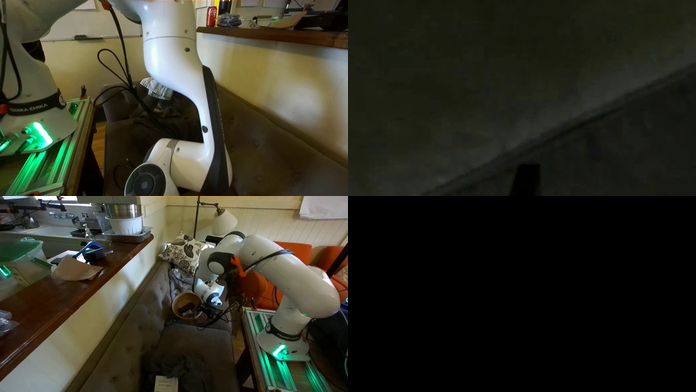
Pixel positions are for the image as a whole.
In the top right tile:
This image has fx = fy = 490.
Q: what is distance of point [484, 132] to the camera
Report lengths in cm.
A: 23.6 centimeters
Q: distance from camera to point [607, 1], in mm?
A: 232 millimeters
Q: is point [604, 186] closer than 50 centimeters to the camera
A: Yes
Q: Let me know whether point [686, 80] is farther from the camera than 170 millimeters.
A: Yes
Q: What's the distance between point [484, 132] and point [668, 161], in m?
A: 0.107 meters
